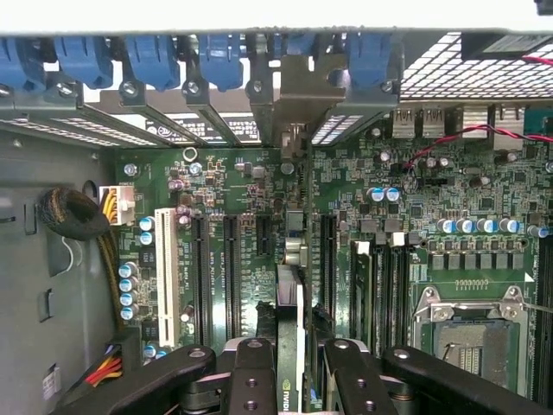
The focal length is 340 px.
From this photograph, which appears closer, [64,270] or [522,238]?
[64,270]

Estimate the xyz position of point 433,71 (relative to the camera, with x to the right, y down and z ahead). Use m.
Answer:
(0.064, -0.057, 0.137)

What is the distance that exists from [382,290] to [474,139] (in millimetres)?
106

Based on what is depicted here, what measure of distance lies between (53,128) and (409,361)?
0.16m

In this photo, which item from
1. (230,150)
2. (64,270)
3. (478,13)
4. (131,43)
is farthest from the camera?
(230,150)

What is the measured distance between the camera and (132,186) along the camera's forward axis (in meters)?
0.21

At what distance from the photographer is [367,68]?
9.6cm

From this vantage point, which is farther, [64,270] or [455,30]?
[64,270]

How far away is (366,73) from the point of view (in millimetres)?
97

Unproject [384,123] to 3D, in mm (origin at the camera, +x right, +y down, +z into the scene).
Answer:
(66, -53, 205)

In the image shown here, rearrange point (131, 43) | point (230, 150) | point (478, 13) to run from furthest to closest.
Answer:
point (230, 150)
point (131, 43)
point (478, 13)

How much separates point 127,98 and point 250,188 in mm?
116

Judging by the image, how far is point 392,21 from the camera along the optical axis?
6.5cm

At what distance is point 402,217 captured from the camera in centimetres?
21.9

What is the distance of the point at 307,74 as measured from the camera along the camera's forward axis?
10.6cm

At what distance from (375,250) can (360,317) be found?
1.86 inches

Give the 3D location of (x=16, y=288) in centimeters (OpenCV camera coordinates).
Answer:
(-11.2, 3.3, 14.6)

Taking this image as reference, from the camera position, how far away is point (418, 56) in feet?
0.38

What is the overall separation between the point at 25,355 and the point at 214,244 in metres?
0.11

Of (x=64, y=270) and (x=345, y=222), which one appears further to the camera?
(x=345, y=222)

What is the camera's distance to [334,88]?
0.11 meters

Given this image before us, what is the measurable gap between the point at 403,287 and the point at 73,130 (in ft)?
0.67

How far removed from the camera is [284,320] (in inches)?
5.35
